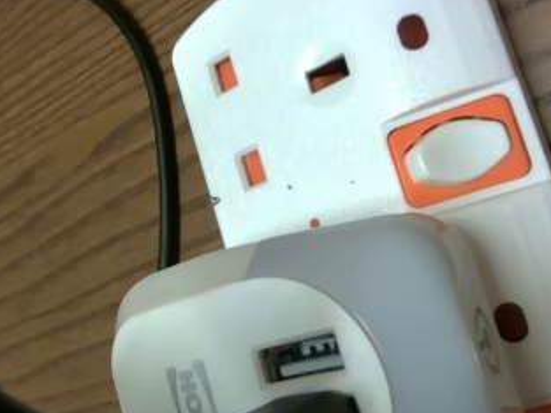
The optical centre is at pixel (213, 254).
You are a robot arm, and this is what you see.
Operator: in camera coordinates (x right, y up, z backward), what is the position of the socket? use mm.
Robot: (28, 39, -108)
Operator: Where would the white adapter be in the camera's coordinate system (x right, y up, z backward)? Give x, y, z in mm.
Robot: (25, -7, -77)
Operator: Provide the 3D position vector of the orange-red switch in the camera's frame, axes x right, y up, z backward, in mm.
Robot: (45, 18, -101)
